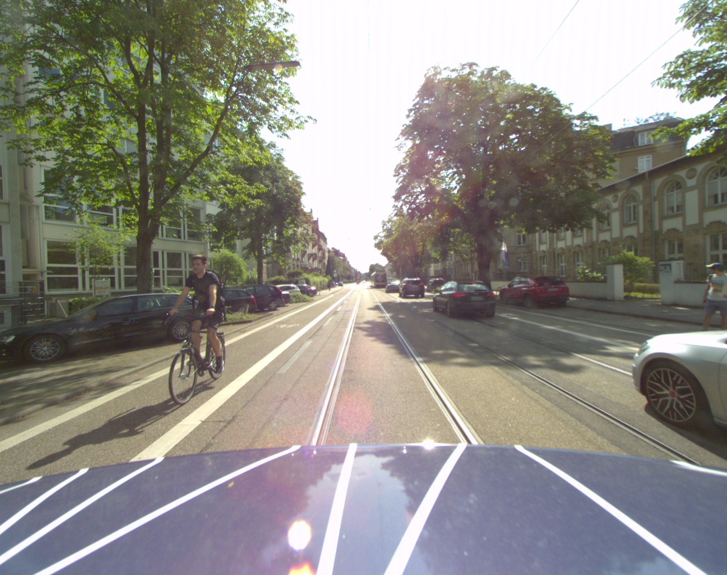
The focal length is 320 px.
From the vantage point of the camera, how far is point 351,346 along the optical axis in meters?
8.33

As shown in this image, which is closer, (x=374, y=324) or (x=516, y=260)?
(x=374, y=324)

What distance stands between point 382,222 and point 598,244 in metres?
47.9

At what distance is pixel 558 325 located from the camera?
37.2 ft

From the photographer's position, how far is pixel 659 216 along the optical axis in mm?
21139

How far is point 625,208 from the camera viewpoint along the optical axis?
2392 centimetres

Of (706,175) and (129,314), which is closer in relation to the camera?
(129,314)

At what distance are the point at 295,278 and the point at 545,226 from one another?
30853mm

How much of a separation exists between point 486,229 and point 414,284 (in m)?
6.78

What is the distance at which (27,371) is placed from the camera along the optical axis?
6.96 meters

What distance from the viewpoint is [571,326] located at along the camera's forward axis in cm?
1092

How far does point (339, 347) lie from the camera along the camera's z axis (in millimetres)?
8175

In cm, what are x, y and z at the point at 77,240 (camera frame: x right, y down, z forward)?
(-1382, -226, 1508)

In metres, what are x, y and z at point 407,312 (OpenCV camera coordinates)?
(2.15, 1.24, 16.22)

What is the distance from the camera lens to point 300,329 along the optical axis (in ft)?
38.5

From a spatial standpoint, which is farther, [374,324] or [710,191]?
[710,191]

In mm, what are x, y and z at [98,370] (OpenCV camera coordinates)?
(-5630, 1758, 6692)

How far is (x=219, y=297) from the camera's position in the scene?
5177 millimetres

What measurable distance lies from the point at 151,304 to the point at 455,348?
888 cm

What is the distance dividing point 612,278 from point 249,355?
18239 millimetres

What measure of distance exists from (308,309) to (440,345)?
1321 centimetres

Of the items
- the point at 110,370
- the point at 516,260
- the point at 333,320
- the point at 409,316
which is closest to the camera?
the point at 110,370

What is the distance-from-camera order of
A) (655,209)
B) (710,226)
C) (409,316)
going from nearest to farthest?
(409,316)
(710,226)
(655,209)
